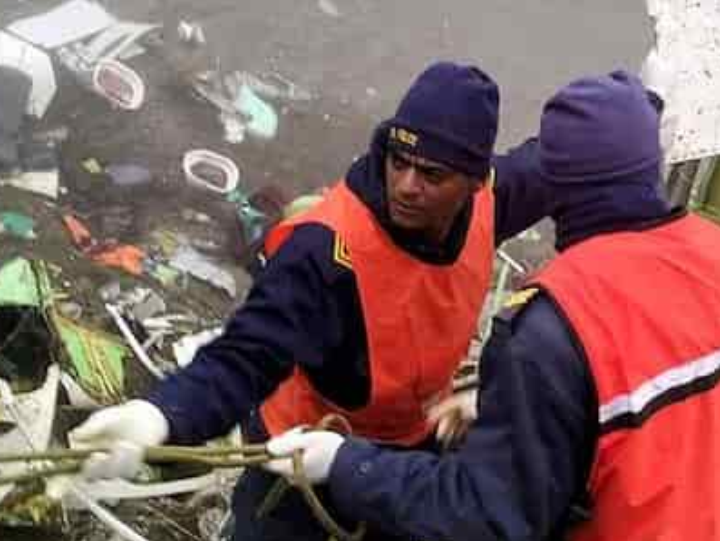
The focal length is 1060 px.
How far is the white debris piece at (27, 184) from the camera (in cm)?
637.9
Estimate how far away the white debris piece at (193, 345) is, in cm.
493.4
